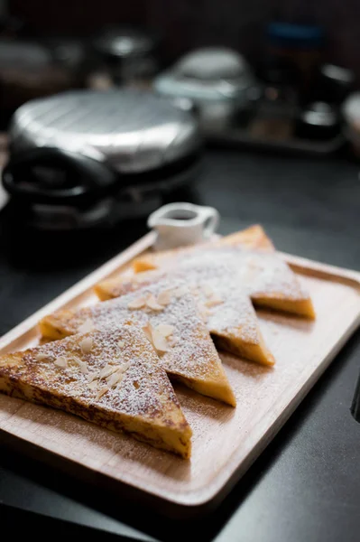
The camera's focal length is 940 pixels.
(1) Report the point-to-point distance between the small white ceramic jug @ x=182, y=224 and the metal appliance lid @ x=109, y=127. A rough figure will do.
Solution: About 0.14 meters, straight-line.
(2) Tell me which of the point at x=356, y=262 and the point at x=298, y=116 is more distant from the lens.
Solution: The point at x=298, y=116 lies farther out.
(3) From where the camera sits, does the small white ceramic jug @ x=182, y=224 lie nearer than the point at x=18, y=79? True or false?
Solution: true
